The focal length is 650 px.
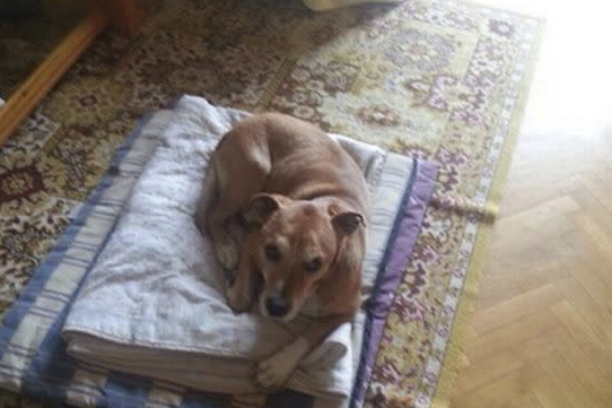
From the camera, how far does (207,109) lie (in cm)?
211

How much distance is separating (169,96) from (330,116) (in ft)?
1.88

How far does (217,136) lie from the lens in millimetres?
2066

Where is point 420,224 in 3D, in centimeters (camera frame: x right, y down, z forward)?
(35, 6, 198)

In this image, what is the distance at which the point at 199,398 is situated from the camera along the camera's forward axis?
155cm

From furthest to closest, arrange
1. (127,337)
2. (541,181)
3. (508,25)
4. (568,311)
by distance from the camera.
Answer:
(508,25)
(541,181)
(568,311)
(127,337)

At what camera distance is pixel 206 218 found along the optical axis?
1.83 m

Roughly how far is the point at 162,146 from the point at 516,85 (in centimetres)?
137

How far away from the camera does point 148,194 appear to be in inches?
73.1

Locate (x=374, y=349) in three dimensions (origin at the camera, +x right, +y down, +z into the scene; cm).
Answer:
(18, 38, 169)

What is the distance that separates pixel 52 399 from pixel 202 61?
4.51 feet

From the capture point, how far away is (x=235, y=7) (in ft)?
8.93

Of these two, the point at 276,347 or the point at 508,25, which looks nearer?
the point at 276,347

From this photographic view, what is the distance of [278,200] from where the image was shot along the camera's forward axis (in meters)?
1.56

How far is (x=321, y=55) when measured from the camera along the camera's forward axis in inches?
100

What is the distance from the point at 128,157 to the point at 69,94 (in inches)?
16.9

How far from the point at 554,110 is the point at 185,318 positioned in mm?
1620

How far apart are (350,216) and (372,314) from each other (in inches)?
13.5

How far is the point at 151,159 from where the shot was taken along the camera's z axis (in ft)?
6.46

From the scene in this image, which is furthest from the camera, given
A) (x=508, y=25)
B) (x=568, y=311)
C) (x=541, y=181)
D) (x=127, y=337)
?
(x=508, y=25)

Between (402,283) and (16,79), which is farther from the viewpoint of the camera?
(16,79)

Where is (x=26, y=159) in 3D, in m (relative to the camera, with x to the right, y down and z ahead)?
(-0.88, -0.14, 2.08)

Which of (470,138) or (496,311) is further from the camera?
(470,138)
